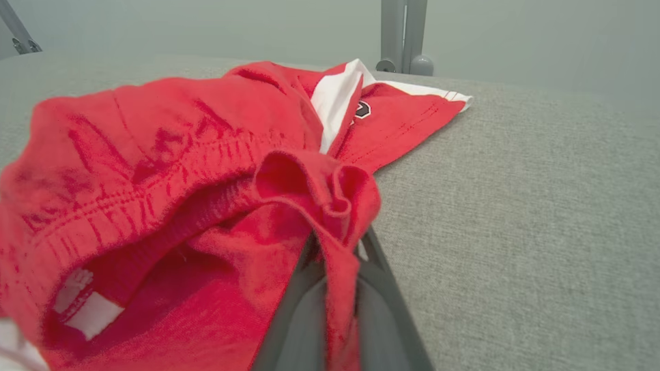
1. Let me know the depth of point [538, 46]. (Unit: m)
0.455 metres
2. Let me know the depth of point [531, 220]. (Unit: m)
0.163 metres
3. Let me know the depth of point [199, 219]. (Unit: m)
0.122 metres
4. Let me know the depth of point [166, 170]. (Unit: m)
0.121 metres
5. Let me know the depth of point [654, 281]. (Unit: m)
0.137 metres
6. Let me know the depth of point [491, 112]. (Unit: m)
0.232 metres
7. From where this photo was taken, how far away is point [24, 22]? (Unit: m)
0.807 metres
